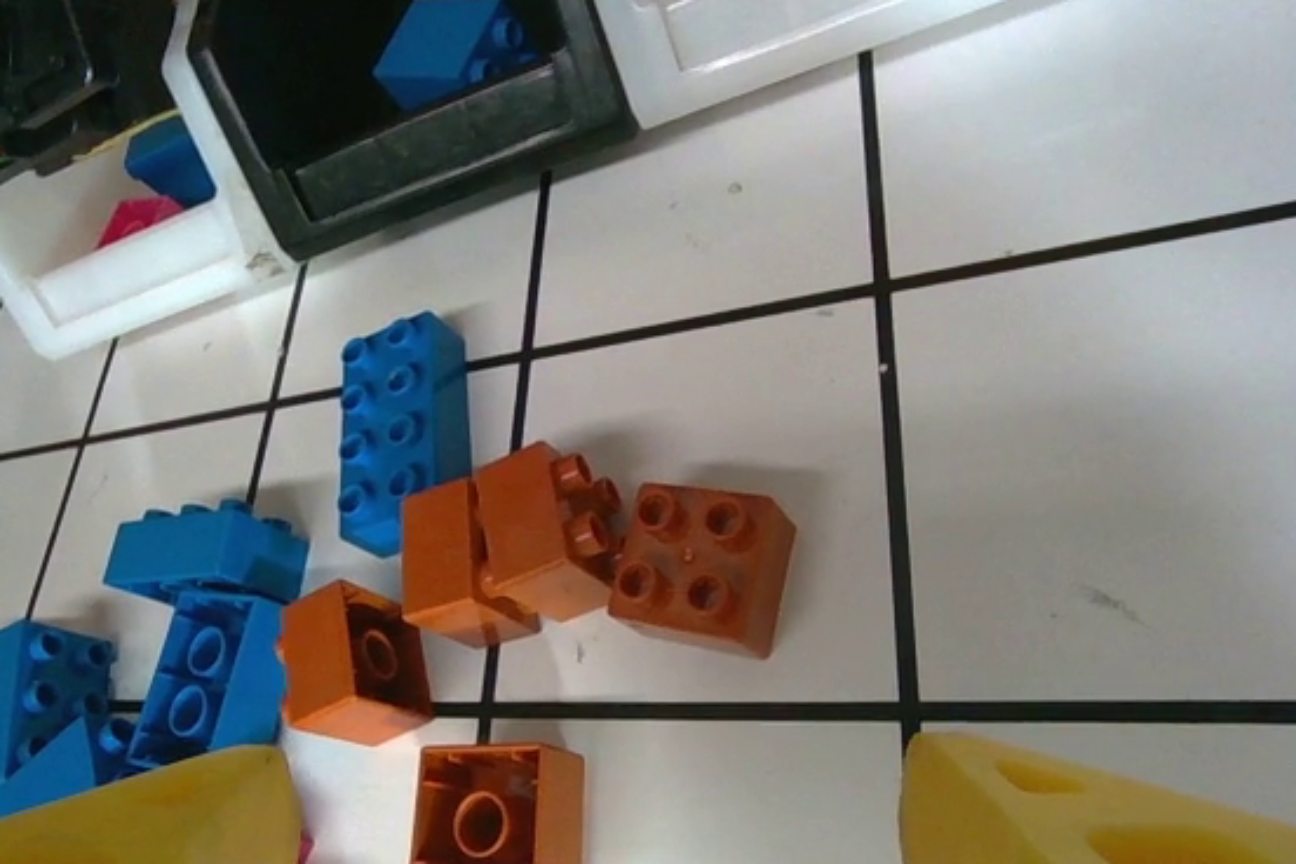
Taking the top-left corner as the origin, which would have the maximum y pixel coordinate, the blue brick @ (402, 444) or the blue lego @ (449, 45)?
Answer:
the blue brick
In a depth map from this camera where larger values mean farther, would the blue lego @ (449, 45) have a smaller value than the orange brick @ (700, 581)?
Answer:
no
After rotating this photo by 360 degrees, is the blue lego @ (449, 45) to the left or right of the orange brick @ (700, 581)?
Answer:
left
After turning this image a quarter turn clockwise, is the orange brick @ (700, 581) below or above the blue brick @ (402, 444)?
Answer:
below
